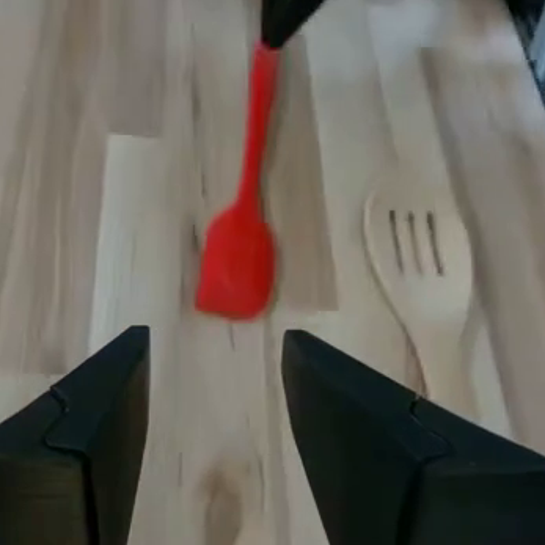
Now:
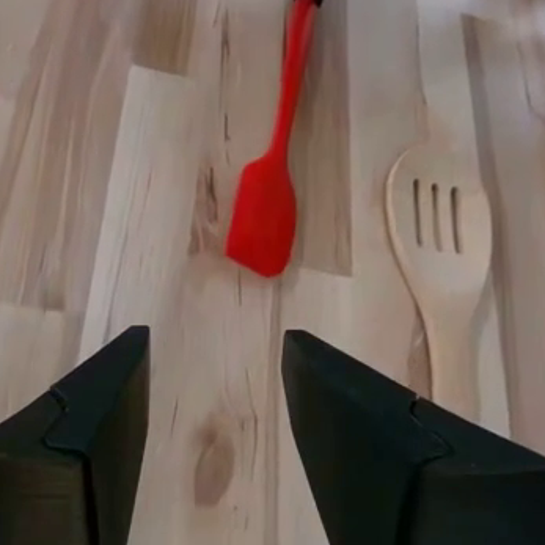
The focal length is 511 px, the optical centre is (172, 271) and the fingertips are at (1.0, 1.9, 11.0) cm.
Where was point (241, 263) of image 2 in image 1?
[220, 309]
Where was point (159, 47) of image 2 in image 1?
[133, 114]
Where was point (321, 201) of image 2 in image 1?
[298, 240]
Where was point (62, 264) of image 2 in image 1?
[59, 328]
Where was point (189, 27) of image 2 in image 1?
[160, 90]
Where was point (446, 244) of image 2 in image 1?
[428, 267]
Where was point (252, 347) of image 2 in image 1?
[249, 393]
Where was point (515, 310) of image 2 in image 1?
[504, 323]
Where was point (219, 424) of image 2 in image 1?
[224, 472]
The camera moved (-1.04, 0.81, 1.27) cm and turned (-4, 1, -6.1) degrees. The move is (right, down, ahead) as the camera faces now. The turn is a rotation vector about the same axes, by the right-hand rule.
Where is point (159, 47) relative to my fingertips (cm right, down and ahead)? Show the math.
In image 1: (133, 114)
Lens distortion: small
Without the rotation = (133, 114) rotated by (4, -1, 6.1) degrees = (142, 70)
Disparity in y = 70 - 47 = 23 px
Pixels from centre = 70 - 271 = -201 px
Depth = (focal length · move down - pixels from centre · move ahead) / disparity = (511 · 0.81 - (-201) · 1.27) / 23 = (413.91 - (-255.27)) / 23 = 669.18 / 23 = 29.1 cm
Right of the camera = (x - centre x) · depth / focal length = (159 - 172) · 29.1 / 511 = -0.7 cm
Down from the camera = (y - centre y) · depth / focal length = (47 - 271) · 29.1 / 511 = -12.8 cm
Offset = (right, down, depth) - fingertips = (-0.7, -12.8, 29.1) - (1.0, 1.9, 11.0) = (-1.7, -14.7, 18.1) cm
Would the fingertips close on that exact spot? no
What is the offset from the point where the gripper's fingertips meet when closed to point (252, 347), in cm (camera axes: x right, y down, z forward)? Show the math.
In image 1: (249, 393)
Lens distortion: small
Without the rotation = (249, 393) rotated by (4, -1, 6.1) degrees = (228, 363)
Disparity in x = 228 - 252 = -24 px
Pixels from centre = 228 - 172 = 56 px
Depth = (focal length · move right - pixels from centre · move ahead) / disparity = (511 · (-1.04) - 56 · 1.27) / (-24) = (-531.44 - 71.12) / (-24) = -602.56 / (-24) = 25.1 cm
Right of the camera = (x - centre x) · depth / focal length = (252 - 172) · 25.1 / 511 = 3.9 cm
Down from the camera = (y - centre y) · depth / focal length = (347 - 271) · 25.1 / 511 = 3.7 cm
Offset = (right, down, depth) - fingertips = (3.9, 3.7, 25.1) - (1.0, 1.9, 11.0) = (2.9, 1.8, 14.1) cm
Would the fingertips close on that exact spot? no
